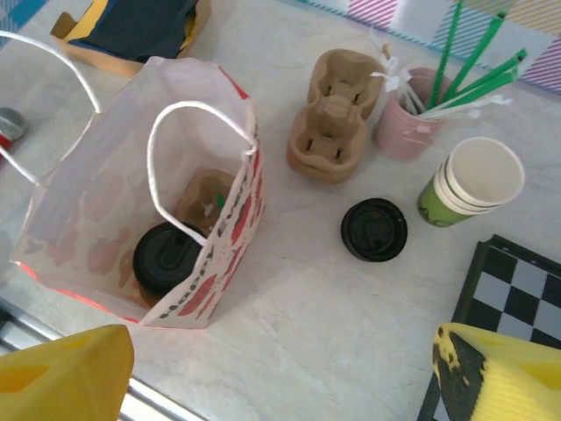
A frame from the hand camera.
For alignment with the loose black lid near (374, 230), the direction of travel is right.
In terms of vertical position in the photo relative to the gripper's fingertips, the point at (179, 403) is further down.
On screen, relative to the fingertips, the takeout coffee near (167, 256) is higher.
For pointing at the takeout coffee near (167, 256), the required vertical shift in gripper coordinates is down.
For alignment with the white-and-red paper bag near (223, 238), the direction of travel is left.
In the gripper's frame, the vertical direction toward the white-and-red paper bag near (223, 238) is down.
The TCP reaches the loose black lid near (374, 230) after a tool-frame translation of 13.9 cm right, 17.2 cm down and 37.0 cm forward.
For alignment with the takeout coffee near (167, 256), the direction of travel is left.
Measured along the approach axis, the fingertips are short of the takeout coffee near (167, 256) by 25.1 cm.
